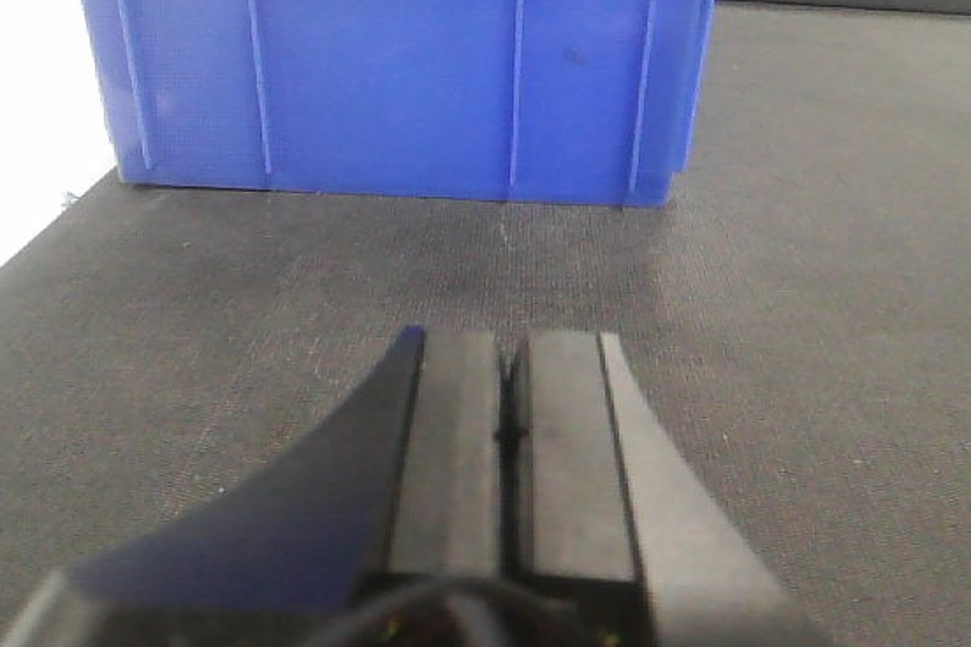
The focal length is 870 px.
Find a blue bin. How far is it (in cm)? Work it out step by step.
Pixel: (331, 13)
Opposite edges: (83, 0), (708, 27)
Span in the image = √((708 − 83)² + (27 − 0)²) = 626 px
Real span ≈ 31.9 cm
Depth = focal length × real span / span in the image = 870 × 31.9 / 626 = 44.3 cm
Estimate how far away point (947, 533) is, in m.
0.281
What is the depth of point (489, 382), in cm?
10.7
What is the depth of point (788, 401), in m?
0.338
